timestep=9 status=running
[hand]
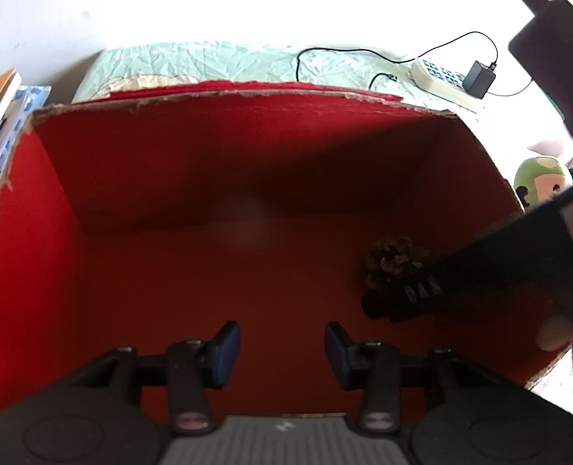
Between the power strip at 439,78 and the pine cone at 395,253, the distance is 0.448 m.
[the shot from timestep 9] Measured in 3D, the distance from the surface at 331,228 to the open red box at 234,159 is 0.120 m.
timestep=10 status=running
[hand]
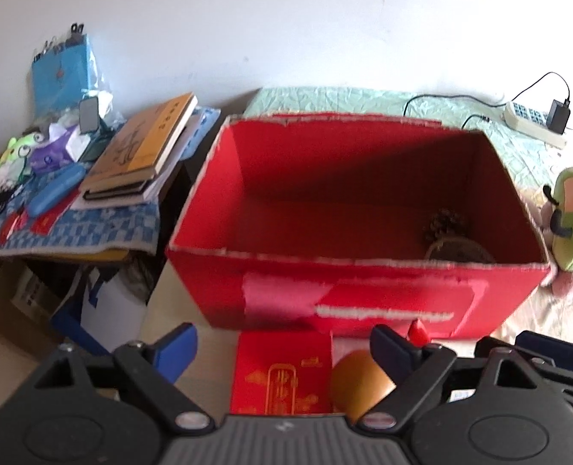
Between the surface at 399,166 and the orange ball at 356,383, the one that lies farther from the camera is the surface at 399,166.
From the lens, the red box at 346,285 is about 0.220 m away.
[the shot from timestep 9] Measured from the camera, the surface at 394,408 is 0.062 m away.
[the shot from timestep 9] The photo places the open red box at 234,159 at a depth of 0.211 m.
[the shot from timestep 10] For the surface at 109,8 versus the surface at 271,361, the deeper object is the surface at 109,8.
